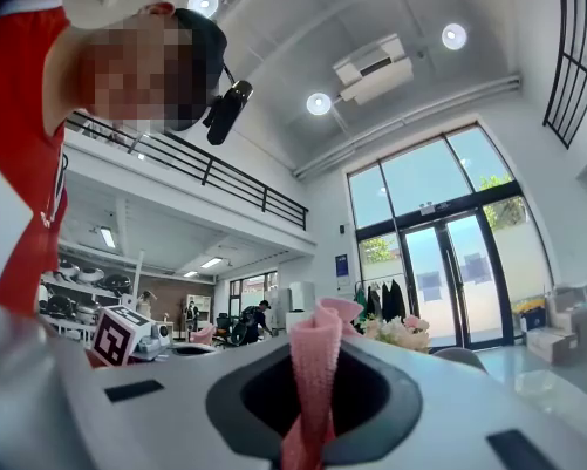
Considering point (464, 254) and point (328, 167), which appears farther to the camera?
point (328, 167)

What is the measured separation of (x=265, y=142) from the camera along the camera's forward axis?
459.0 centimetres

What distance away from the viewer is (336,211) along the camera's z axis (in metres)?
4.25

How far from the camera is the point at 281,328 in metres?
3.98

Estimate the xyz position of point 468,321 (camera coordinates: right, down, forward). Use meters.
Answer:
(2.912, 1.474, 1.889)

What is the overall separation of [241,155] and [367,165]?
3.23 metres

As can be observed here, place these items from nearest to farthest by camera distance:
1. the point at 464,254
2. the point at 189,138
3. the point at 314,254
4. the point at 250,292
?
the point at 464,254
the point at 189,138
the point at 314,254
the point at 250,292

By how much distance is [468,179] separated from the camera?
244.4 centimetres

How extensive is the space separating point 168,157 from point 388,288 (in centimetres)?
473.8

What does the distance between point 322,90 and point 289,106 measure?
954 millimetres

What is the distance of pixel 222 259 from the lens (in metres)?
4.45

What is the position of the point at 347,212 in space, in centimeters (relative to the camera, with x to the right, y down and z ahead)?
(126.9, -54.0, 401.9)

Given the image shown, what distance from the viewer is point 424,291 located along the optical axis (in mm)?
2602

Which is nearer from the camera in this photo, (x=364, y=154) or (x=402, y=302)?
(x=402, y=302)

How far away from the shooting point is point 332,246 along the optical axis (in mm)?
4045

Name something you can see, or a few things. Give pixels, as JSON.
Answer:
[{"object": "cloth", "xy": [313, 400]}]

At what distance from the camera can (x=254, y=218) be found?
3.33m

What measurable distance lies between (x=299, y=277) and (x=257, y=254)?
4.898ft
